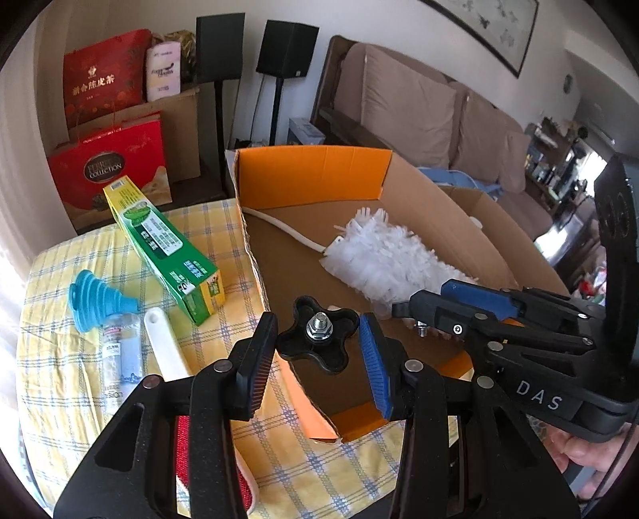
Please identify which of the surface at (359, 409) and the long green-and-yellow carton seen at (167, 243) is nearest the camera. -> surface at (359, 409)
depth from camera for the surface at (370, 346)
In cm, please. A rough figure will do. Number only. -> 10
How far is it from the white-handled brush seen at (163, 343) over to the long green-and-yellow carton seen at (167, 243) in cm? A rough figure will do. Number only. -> 9
